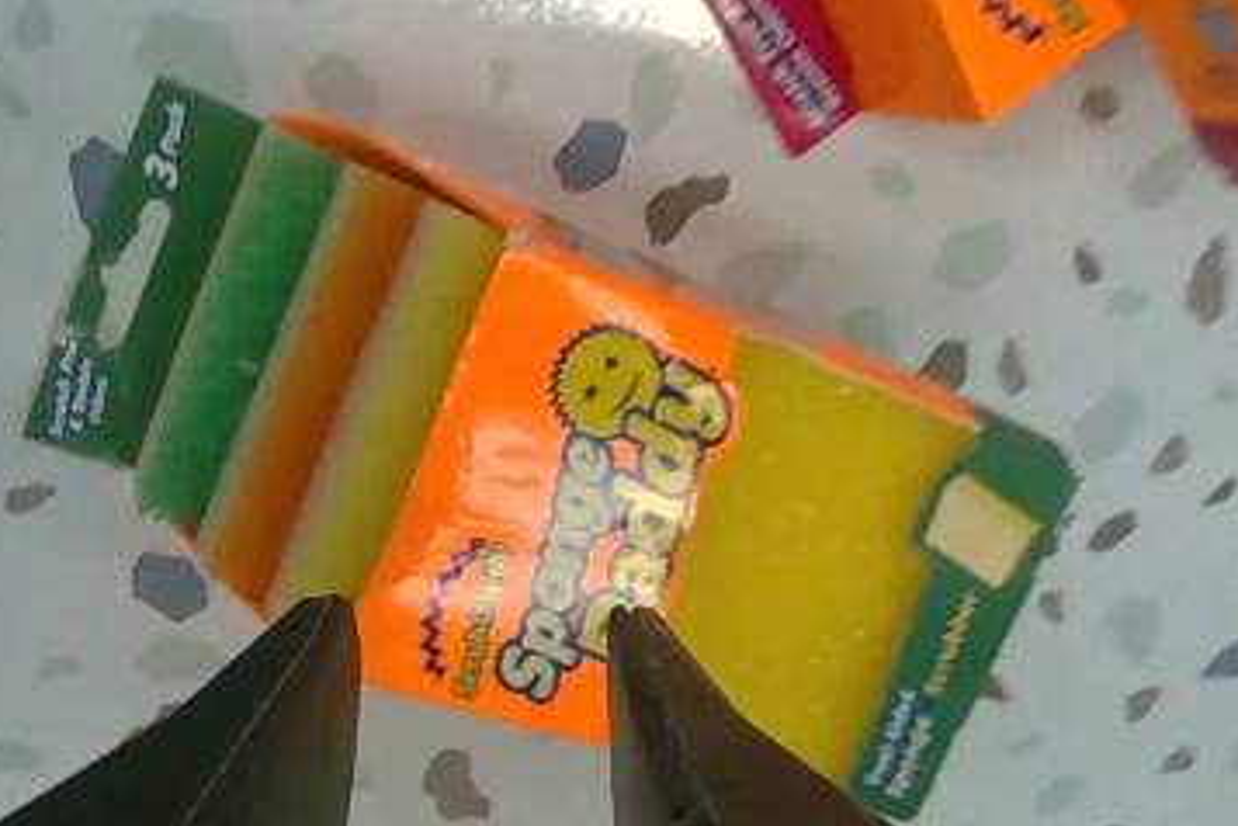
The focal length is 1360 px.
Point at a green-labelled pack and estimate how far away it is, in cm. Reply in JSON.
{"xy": [133, 296], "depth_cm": 24.0}
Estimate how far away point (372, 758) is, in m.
0.28
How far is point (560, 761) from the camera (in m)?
0.29
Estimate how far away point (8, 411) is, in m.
0.24
